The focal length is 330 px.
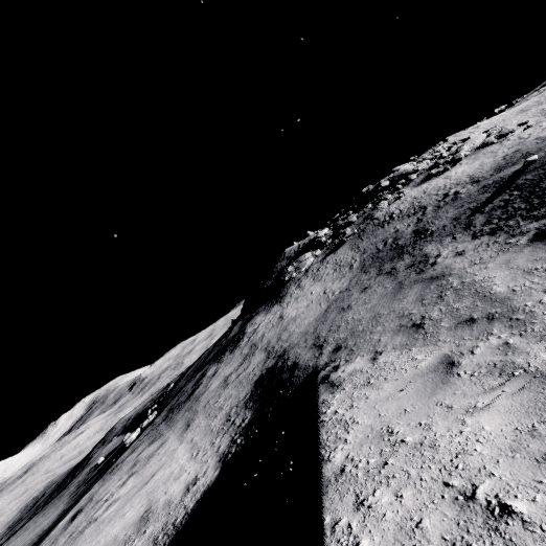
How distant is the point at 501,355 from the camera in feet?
13.0

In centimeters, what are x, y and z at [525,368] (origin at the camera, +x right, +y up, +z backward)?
(266, -101, -341)

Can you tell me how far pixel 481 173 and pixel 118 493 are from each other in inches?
760

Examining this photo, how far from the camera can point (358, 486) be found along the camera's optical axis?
301 cm

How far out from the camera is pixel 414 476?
2.74 meters

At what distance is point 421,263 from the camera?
1055cm

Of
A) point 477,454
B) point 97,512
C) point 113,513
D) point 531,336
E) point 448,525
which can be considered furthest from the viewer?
point 97,512

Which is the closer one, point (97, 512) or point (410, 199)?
point (97, 512)

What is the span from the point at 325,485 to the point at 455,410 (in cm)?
153

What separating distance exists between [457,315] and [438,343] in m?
0.78

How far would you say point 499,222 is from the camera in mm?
9246

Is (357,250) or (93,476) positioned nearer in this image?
(357,250)

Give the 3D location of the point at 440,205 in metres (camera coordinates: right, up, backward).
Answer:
(7.67, 3.05, -15.06)

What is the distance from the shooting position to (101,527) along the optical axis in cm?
862

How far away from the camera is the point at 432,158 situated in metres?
24.4

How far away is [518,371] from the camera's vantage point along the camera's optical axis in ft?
11.2

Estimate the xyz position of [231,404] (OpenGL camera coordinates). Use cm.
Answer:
(-141, -455, -1152)

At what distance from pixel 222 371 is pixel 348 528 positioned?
45.0 feet

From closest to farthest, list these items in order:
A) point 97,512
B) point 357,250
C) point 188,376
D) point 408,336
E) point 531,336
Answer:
1. point 531,336
2. point 408,336
3. point 97,512
4. point 357,250
5. point 188,376

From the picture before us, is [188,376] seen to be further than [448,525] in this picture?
Yes

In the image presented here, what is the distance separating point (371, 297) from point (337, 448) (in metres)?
7.72

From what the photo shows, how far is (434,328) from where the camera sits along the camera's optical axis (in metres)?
6.12

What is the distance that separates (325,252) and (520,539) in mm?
21768
